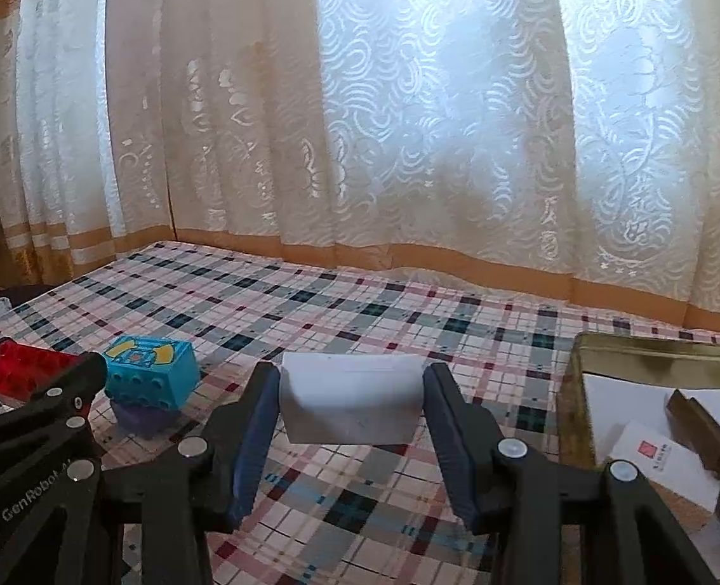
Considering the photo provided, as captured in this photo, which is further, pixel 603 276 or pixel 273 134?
pixel 273 134

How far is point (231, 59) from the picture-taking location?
0.426 m

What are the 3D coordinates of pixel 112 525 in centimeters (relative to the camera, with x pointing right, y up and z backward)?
(-5.2, -5.1, -6.0)

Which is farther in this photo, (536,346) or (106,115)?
(106,115)

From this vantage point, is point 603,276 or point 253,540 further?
point 603,276

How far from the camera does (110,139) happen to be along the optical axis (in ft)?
1.728

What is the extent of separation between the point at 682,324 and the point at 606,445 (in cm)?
24.8

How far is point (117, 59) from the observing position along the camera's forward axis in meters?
0.461

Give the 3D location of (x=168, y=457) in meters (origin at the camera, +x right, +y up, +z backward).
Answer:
(-0.042, -0.037, -0.074)

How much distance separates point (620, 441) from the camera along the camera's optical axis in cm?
17.1

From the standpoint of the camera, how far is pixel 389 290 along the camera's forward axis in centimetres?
43.6

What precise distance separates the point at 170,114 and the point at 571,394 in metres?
0.612

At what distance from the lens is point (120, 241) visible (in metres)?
0.625

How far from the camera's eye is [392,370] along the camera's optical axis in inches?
4.54

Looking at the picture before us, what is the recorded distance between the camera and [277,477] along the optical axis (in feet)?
0.678

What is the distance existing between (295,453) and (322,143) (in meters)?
0.335

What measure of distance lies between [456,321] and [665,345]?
201 millimetres
